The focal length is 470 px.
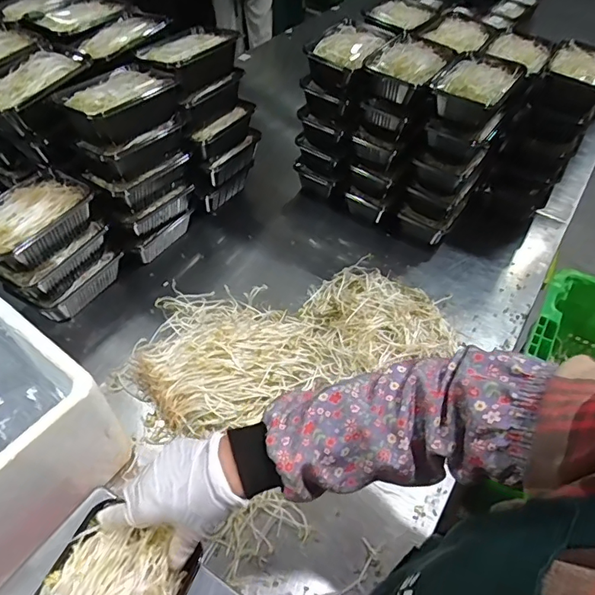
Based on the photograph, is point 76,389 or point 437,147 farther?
point 437,147

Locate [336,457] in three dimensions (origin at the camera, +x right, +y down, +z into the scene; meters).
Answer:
(0.032, 0.133, 0.389)

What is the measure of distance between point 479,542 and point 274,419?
0.176m

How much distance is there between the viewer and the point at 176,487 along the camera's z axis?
1.304 feet

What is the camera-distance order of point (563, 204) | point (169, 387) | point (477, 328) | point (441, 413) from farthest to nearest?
point (563, 204)
point (477, 328)
point (169, 387)
point (441, 413)

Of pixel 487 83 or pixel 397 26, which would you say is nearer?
pixel 487 83

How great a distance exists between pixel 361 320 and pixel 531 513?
0.508m

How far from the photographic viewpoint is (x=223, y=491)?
1.255 ft

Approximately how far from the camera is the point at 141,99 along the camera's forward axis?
72.8 cm

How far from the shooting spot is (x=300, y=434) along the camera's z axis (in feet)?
1.264

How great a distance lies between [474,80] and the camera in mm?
786

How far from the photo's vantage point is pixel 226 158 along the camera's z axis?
959mm

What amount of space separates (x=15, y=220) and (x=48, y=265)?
8.1cm

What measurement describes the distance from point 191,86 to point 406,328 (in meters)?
0.568

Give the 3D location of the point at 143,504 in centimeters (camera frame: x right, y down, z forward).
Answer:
(-13.2, 17.7, 40.0)

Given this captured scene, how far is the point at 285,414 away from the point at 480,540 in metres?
0.177

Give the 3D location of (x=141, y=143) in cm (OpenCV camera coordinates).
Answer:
(-25.1, -24.8, 76.3)

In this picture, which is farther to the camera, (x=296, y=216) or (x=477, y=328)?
(x=296, y=216)

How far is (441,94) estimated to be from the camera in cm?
77.8

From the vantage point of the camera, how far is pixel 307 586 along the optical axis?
1.863 feet

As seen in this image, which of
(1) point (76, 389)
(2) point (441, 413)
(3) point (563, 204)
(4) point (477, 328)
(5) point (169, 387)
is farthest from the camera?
(3) point (563, 204)

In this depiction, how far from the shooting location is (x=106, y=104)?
2.309 feet

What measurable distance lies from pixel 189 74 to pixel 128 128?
0.540 feet
